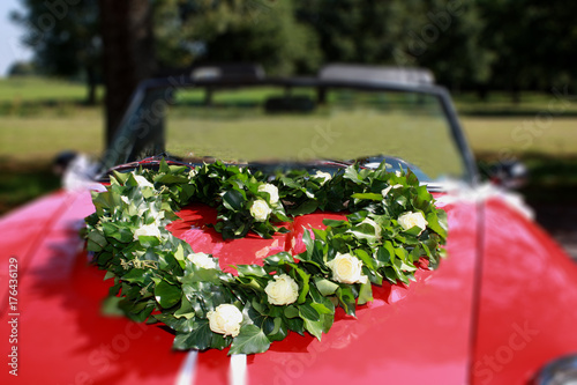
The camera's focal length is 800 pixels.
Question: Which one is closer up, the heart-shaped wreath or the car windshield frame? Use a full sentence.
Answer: Between the heart-shaped wreath and the car windshield frame, the one that comes first in depth is the heart-shaped wreath.

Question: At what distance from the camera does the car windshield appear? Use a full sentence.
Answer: From the lens, the car windshield is about 2.62 meters away.

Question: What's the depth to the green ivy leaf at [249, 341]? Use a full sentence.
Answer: Along the camera's viewing axis, the green ivy leaf at [249, 341] is 1.50 meters out.

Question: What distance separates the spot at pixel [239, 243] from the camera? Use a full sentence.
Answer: The depth of the spot at pixel [239, 243] is 1.63 meters.

